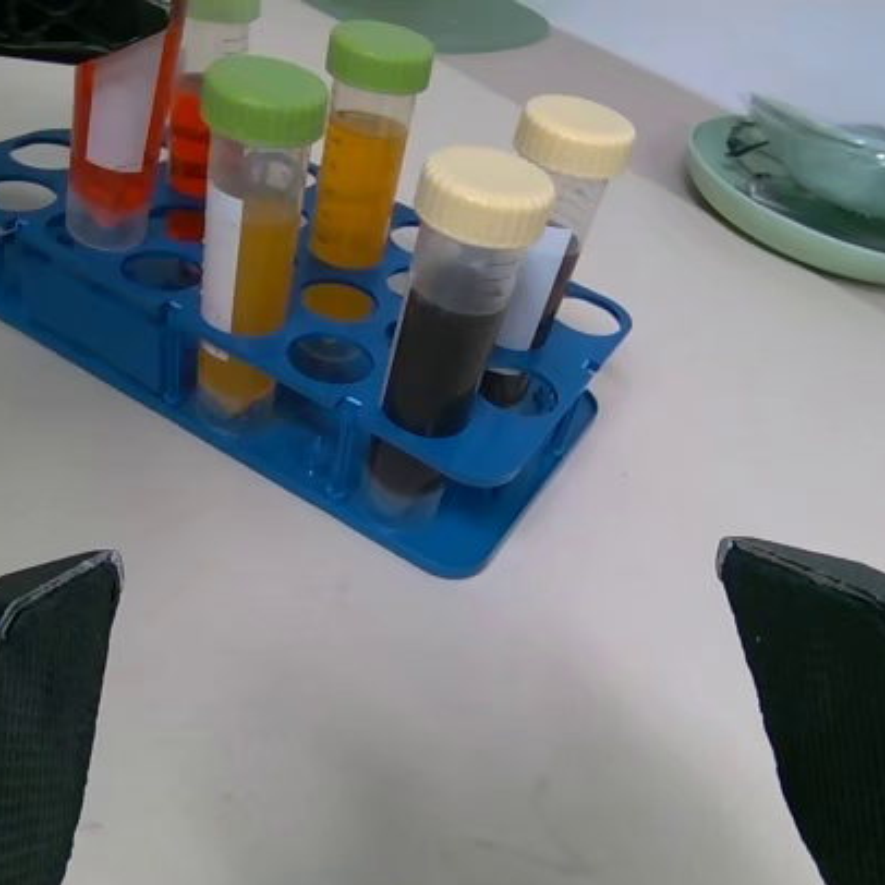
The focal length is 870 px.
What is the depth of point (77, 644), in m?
0.087
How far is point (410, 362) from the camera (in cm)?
25.0
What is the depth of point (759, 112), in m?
0.492
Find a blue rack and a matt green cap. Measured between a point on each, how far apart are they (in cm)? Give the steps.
Blue rack: pixel (118, 314), depth: about 29.5 cm
Matt green cap: pixel (376, 55), depth: about 27.7 cm
Offset across the image: about 11.8 cm
Depth offset = 29.5 - 27.7 = 1.8 cm
Straight-line distance = sqrt(offset across the image^2 + depth offset^2) = sqrt(11.8^2 + 1.8^2) = 11.9 cm
